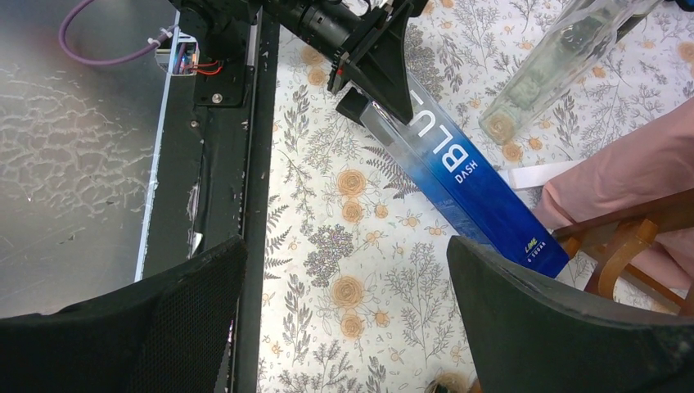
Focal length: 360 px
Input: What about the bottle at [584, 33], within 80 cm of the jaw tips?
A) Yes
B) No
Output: A
